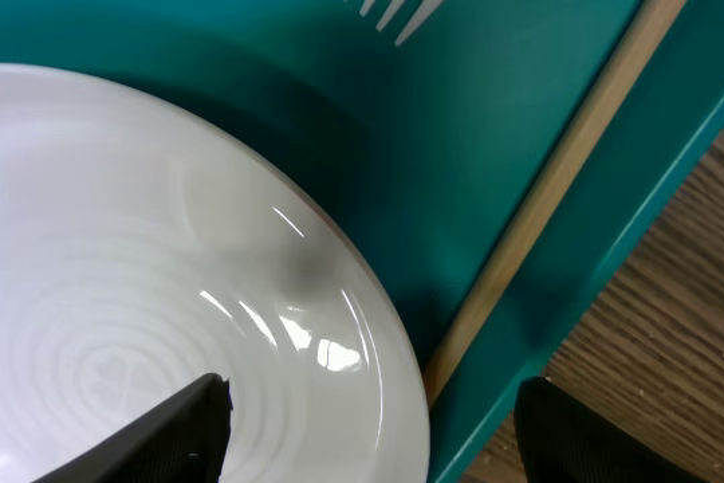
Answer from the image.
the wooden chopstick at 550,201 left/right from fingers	4.4 cm to the right
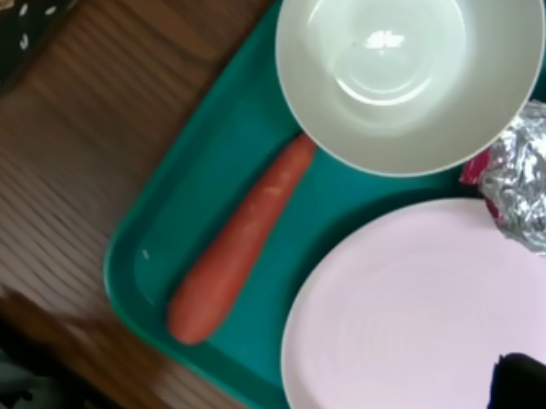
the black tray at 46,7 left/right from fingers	10.0 cm to the left
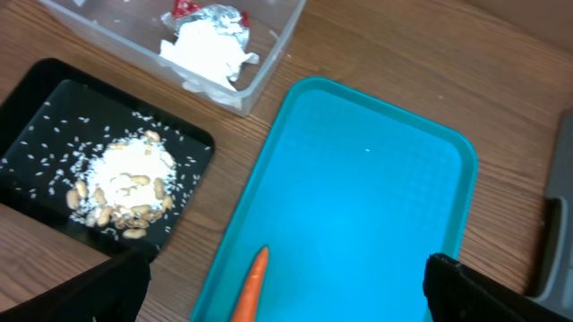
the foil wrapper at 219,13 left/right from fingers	9.4 cm to the left
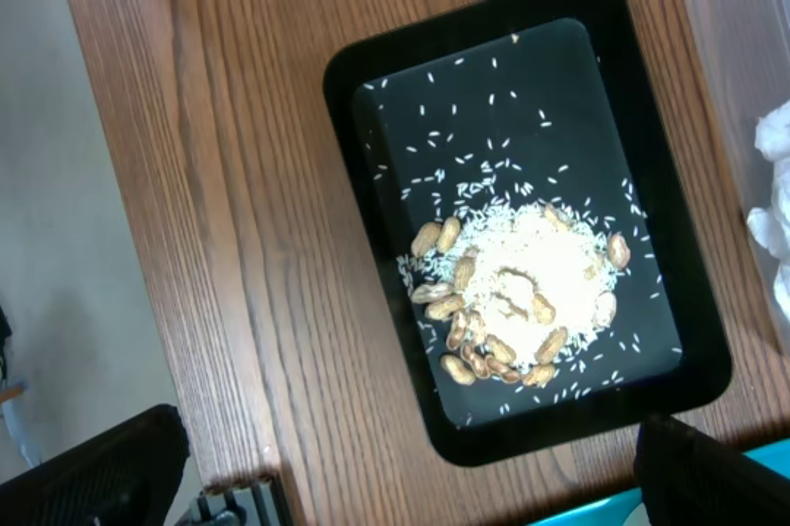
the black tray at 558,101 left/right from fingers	9.8 cm to the right
